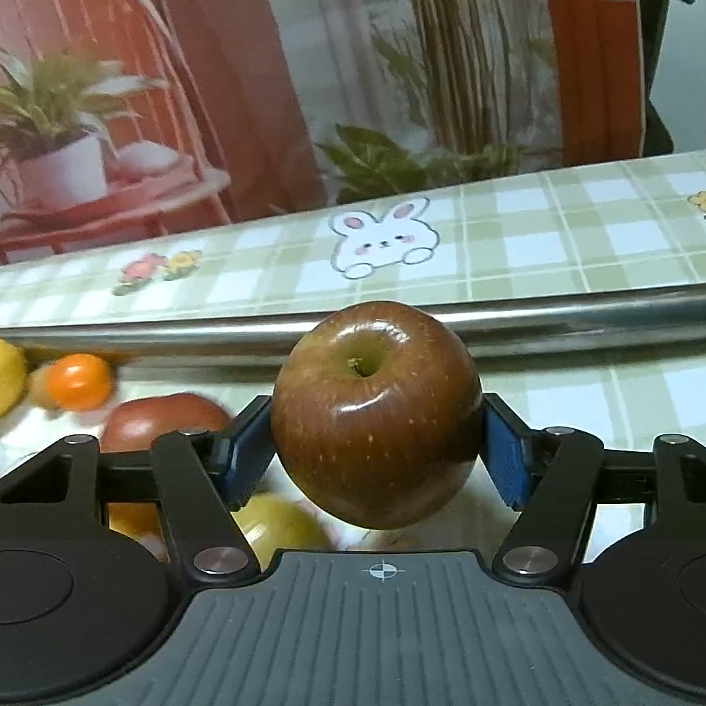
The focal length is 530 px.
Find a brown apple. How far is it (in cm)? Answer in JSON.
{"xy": [375, 395], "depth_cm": 11.8}
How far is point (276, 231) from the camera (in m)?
0.40
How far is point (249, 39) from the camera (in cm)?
50.4
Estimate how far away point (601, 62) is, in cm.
49.5
